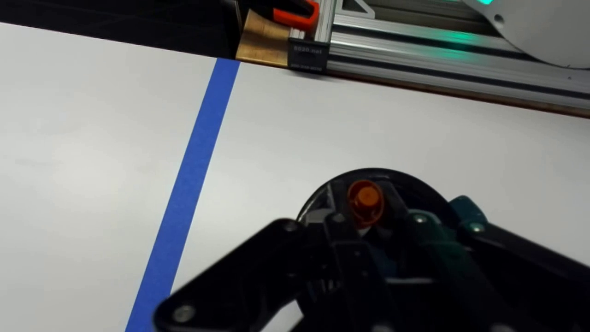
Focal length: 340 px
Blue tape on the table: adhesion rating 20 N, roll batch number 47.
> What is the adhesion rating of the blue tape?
20 N
> Need to know how much deeper the surface at x=331, y=22 is than the point located at x=368, y=198.
Close to 0.162 m.
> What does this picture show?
A dark robot gripper is over a round black object with an orange piece near it, above a white surface marked with a strip of blue tape.
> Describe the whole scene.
A black gripper reaches in from the bottom over a white tabletop, with a round dark object and a small orange piece between or beside its fingers. A strip of blue tape runs across the surface on the left. Along the top are metal rails, an orange-and-black item and part of a white device with a greenish glow.
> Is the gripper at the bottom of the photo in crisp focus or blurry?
Somewhat blurry
> I'm wondering how far the point located at x=368, y=198 is from the surface at x=173, y=178.
Best guess: 0.197 m.
